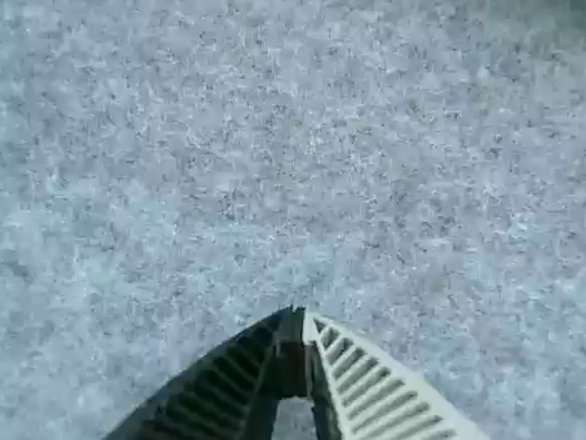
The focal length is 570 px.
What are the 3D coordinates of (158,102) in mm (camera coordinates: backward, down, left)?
(-132, -27, 31)

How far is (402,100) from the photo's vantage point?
128 millimetres

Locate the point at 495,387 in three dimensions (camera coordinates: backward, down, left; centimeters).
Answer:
(-12.2, 3.7, -4.4)

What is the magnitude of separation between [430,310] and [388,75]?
0.054 metres

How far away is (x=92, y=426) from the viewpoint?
5.00 inches

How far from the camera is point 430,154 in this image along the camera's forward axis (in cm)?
12.7

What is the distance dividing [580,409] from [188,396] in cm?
8.4

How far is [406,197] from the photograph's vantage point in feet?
0.414

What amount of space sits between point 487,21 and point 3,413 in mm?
139

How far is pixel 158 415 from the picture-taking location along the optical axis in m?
0.091

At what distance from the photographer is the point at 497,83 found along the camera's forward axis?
12.7 centimetres

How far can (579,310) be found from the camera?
0.399ft

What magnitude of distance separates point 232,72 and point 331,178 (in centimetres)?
3.3

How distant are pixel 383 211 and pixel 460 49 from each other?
41 mm

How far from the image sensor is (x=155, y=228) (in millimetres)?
129

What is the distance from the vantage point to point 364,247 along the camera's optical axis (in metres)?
0.126

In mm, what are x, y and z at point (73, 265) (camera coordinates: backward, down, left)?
(-130, 10, 49)

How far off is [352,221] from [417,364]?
3.5 centimetres
